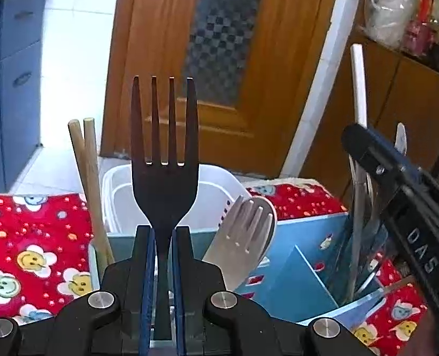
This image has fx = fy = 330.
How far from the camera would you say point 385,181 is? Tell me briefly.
Depth: 15.8 centimeters.
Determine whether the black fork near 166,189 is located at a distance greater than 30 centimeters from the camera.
no
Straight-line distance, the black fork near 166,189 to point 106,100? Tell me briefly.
Close to 129.0 centimeters.
